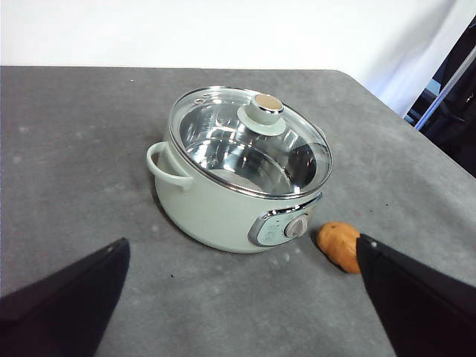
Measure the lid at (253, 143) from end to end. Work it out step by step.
Real span: about 23.4 cm
Edge pixels: (169, 121), (331, 164)
Apparent span = sqrt((331 - 169)^2 + (164 - 121)^2) = 168 px
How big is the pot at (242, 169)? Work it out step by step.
Real span: about 21.6 cm
Edge pixels: (165, 133), (314, 208)
Apparent span = sqrt((314 - 165)^2 + (208 - 133)^2) = 167 px
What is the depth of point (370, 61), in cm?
124.4
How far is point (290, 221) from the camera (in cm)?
43.0
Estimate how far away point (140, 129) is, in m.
0.632
